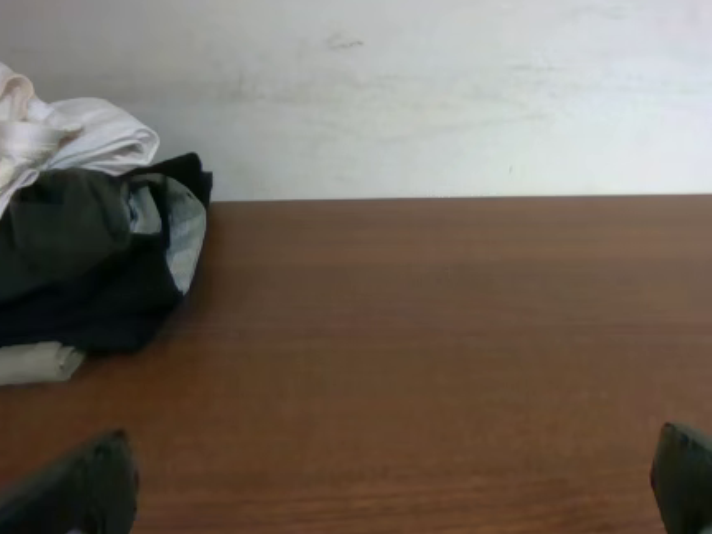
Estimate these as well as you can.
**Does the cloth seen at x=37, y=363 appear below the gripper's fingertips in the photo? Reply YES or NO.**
NO

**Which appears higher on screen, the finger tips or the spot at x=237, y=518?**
the finger tips

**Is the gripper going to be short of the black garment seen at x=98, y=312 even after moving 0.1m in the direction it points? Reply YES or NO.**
YES

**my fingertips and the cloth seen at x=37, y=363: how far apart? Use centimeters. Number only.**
35.0

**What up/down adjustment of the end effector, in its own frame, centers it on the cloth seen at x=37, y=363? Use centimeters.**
down: 14.0

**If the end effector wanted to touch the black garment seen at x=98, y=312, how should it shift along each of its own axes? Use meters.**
left: 0.202, then down: 0.113, then forward: 0.235

